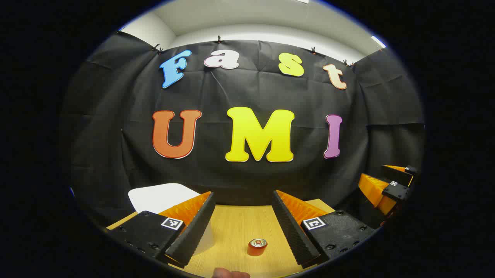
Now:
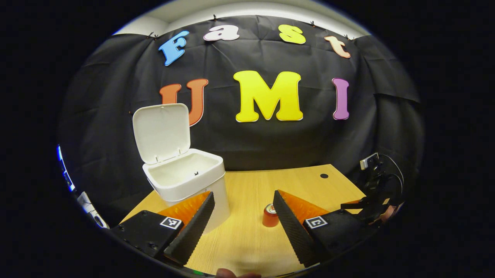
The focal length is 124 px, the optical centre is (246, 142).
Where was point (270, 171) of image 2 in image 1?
[256, 209]
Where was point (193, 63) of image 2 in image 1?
[189, 90]
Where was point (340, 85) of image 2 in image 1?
[334, 122]
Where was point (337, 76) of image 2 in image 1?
[331, 112]
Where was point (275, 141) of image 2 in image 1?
[264, 180]
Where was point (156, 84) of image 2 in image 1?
[151, 106]
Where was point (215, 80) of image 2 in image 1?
[209, 113]
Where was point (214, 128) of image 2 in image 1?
[202, 164]
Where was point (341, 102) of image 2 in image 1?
[333, 140]
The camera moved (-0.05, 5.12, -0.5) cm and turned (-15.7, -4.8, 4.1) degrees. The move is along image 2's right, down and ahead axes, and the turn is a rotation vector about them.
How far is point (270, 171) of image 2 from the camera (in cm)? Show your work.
Same point in image 1: (256, 209)
Lens distortion: too large to triangulate
Estimated depth: about 68.8 cm
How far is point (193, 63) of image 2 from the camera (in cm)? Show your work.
Same point in image 1: (189, 90)
Lens distortion: too large to triangulate
Estimated depth: about 52.2 cm
